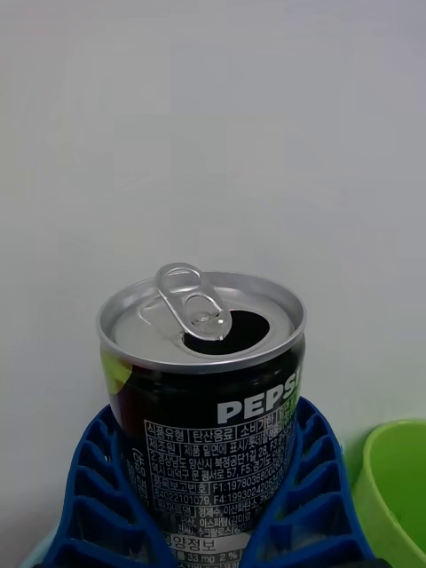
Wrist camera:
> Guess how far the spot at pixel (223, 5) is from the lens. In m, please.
0.151m
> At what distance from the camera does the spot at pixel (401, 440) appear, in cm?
30.9cm
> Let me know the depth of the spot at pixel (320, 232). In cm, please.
20.8cm
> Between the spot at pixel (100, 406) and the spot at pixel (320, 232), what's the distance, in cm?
16.6cm
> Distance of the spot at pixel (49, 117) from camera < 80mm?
No
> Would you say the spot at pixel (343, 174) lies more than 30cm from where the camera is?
No
